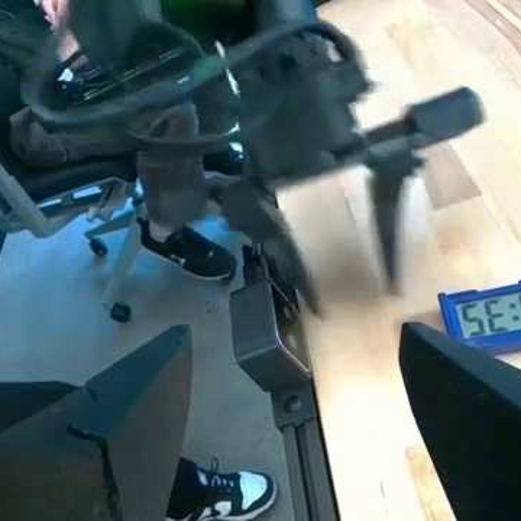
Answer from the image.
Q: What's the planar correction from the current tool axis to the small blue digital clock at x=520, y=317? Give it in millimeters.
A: 119 mm to the right / 53 mm down
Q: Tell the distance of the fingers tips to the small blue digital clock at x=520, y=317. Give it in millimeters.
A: roughly 172 mm
